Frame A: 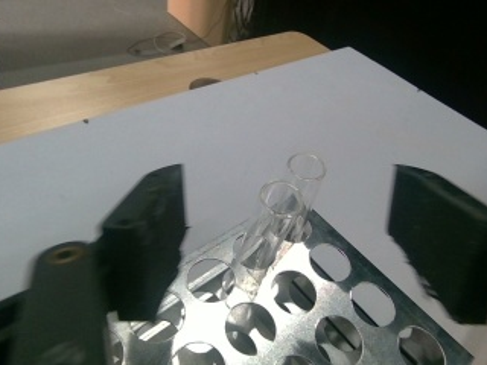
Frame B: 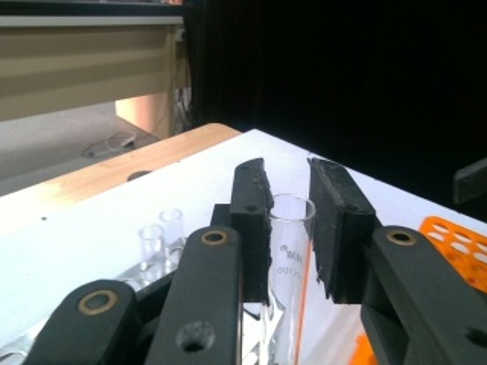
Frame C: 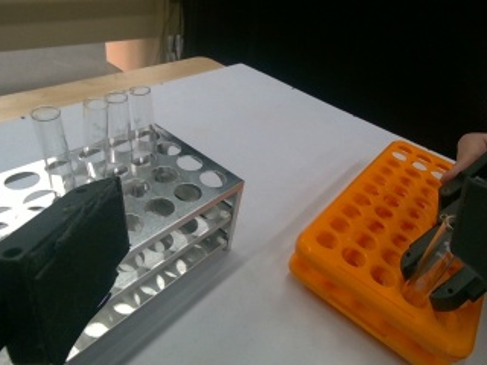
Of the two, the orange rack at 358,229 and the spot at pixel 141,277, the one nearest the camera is the spot at pixel 141,277.
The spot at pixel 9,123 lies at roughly 37.3 cm from the camera.
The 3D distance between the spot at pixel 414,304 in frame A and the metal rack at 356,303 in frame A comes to 2.6 cm.
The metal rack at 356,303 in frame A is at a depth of 13.3 cm.
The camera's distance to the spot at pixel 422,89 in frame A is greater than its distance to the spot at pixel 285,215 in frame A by 91.9 cm.
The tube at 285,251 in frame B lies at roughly 9.1 cm from the camera.
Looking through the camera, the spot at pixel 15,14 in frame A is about 174.5 cm away.
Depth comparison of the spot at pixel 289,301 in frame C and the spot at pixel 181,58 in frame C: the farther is the spot at pixel 181,58 in frame C.
